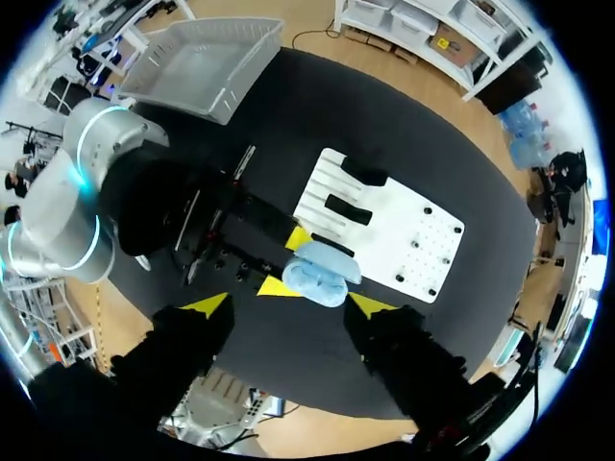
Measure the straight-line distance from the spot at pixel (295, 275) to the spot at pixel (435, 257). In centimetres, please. 28.4 centimetres
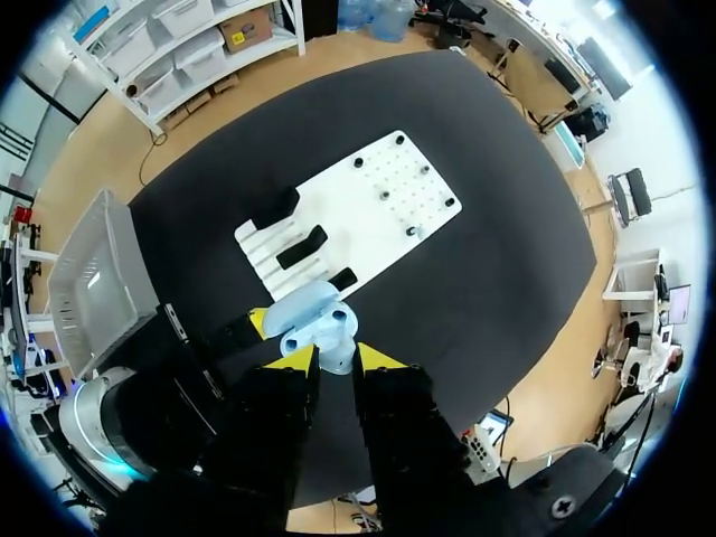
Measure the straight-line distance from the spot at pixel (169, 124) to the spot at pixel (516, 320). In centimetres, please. 192.8 centimetres
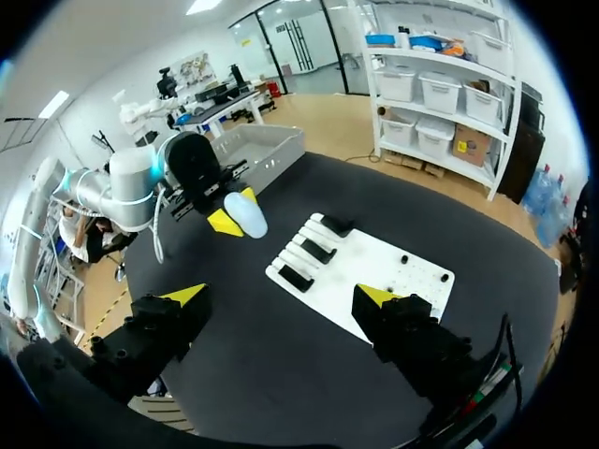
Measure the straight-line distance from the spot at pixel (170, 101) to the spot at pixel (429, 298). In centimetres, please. 214.0 centimetres
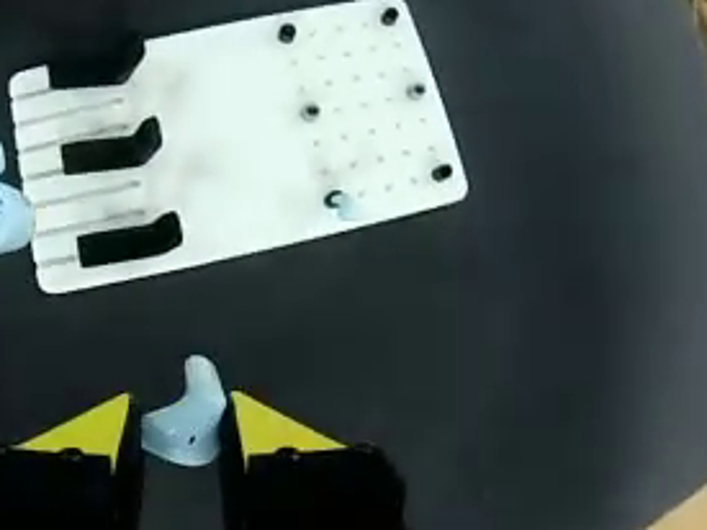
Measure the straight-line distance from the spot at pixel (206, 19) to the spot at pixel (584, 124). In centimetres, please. 31.1 centimetres
